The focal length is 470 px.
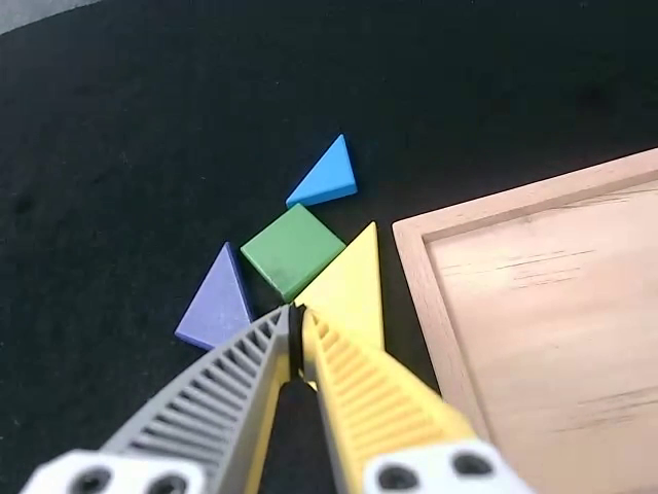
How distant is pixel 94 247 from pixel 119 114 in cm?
9.5

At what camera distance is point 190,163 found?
0.254 metres

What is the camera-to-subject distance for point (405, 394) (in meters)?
0.094

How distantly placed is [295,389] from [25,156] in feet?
0.753

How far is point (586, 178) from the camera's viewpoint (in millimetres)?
191

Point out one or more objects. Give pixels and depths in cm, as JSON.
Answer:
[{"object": "blue triangle", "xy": [326, 177], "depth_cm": 22.0}, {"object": "yellow triangle", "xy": [350, 289], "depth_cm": 18.7}, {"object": "green square", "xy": [293, 251], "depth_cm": 20.0}, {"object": "wooden tray", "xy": [411, 278], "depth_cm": 18.7}, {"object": "purple triangle", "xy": [218, 304], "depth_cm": 19.7}]

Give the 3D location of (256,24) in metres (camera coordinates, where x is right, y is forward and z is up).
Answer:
(-0.040, 0.304, 0.141)

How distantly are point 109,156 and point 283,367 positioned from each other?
0.673 ft

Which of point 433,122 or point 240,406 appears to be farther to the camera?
point 433,122

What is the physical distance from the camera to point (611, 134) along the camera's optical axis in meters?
0.203

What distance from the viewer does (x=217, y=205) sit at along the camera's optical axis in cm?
23.5

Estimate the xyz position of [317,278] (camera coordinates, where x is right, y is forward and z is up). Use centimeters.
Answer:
(0.0, 19.2, -1.5)

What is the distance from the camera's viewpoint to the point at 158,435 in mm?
83

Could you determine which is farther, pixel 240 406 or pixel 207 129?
pixel 207 129

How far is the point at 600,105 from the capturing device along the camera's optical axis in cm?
21.2

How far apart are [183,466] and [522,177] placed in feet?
0.595

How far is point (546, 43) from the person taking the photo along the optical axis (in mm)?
239

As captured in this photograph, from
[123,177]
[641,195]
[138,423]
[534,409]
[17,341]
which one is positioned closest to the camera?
[138,423]
